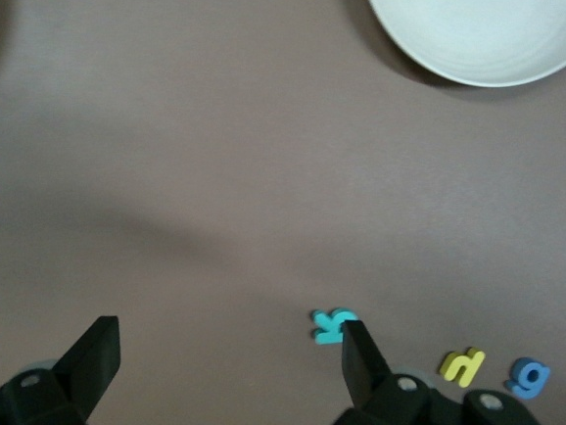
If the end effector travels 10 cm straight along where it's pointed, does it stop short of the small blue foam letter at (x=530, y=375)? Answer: Yes
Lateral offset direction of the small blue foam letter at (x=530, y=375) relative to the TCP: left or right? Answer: right
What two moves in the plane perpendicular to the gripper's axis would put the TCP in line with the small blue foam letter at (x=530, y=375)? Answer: Right 24.5 cm, down 10.7 cm
